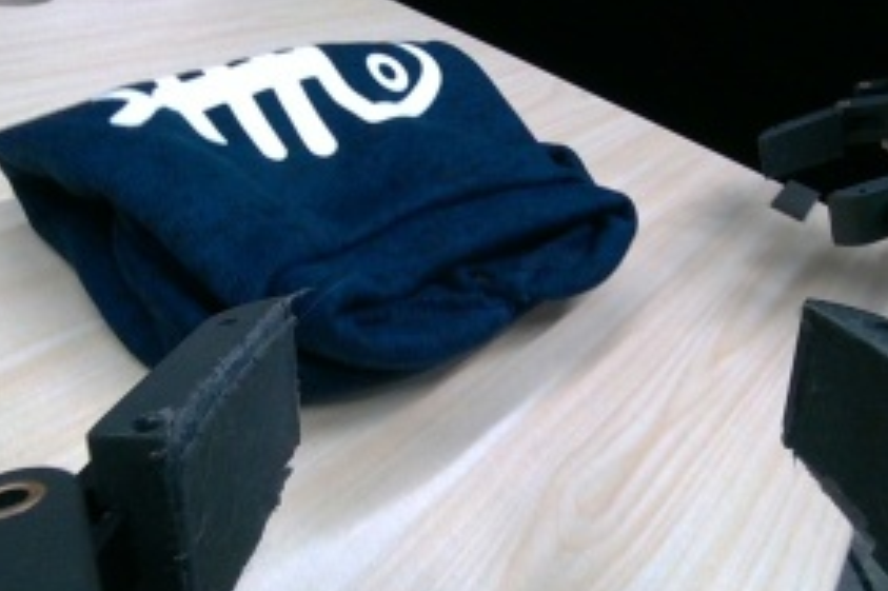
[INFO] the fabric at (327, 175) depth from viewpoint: 25.0 centimetres.
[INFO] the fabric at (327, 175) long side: 20.9 centimetres.
